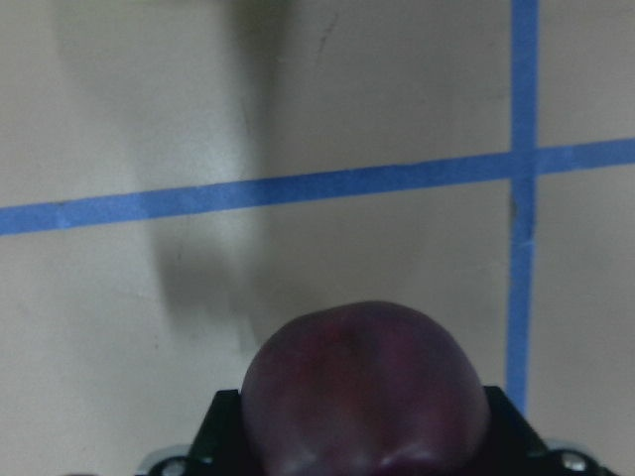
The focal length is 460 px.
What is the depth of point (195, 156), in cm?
16.3
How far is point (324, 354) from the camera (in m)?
0.136
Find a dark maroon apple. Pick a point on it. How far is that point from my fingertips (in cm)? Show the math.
Where the fingertips would meet: pixel (355, 404), depth ≈ 16.0 cm
Dark maroon apple: pixel (362, 389), depth ≈ 12.6 cm
Forward = object depth - fingertip depth = 12.6 - 16.0 = -3.4 cm
Right of the fingertips ≈ -0.1 cm
Down from the fingertips ≈ -1.7 cm
Total distance = √(forward² + right² + down²) = √((-3.4)² + (-0.1)² + (-1.7)²) = 3.8 cm
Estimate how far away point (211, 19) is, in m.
0.151
